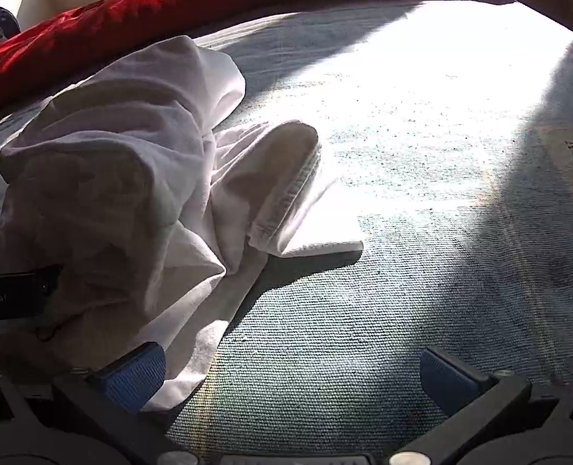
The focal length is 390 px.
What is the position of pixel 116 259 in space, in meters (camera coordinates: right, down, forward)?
(-0.074, 0.011, 0.161)

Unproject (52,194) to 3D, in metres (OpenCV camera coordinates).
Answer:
(-0.100, -0.018, 0.148)

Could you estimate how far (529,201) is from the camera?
0.644ft

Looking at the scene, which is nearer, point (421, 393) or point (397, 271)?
point (421, 393)

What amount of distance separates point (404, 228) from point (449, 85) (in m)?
0.183

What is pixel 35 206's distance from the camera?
15.4 cm

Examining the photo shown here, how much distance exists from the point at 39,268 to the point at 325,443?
152mm

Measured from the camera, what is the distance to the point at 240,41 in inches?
19.84

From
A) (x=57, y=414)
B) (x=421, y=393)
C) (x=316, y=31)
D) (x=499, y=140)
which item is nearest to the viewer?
(x=57, y=414)

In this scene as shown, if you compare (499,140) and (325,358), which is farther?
(499,140)

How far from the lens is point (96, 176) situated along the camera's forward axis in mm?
143

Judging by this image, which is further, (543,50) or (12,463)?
(543,50)

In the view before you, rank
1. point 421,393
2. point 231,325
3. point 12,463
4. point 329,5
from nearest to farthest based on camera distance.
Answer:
point 12,463, point 421,393, point 231,325, point 329,5

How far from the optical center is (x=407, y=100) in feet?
0.972

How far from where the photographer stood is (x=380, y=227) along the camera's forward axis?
20.4 centimetres

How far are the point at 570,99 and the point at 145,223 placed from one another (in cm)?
34.4

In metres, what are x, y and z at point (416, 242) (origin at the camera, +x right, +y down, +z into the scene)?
(0.066, 0.005, 0.193)

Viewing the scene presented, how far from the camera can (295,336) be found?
17.1 centimetres

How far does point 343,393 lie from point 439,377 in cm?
4.9

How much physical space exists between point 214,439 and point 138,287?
0.236 feet

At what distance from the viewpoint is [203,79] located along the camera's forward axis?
188 millimetres

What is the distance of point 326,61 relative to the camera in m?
0.384

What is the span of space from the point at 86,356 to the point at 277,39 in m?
0.448
